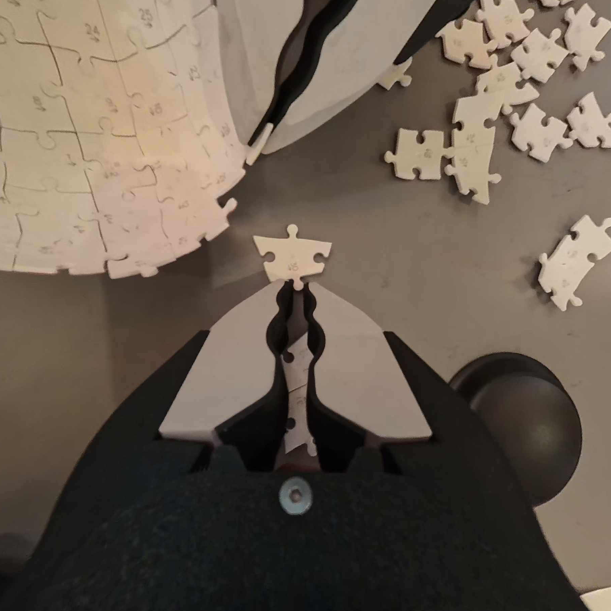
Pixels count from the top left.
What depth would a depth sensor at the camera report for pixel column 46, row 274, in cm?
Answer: 12.6 cm
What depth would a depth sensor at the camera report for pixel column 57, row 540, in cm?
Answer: 4.5 cm
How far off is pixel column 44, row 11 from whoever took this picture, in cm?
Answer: 9.8 cm
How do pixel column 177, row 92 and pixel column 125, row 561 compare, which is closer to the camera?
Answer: Pixel column 125, row 561
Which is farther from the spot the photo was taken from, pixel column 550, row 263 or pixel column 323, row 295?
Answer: Pixel column 550, row 263
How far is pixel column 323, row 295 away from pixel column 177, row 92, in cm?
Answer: 11.1 cm
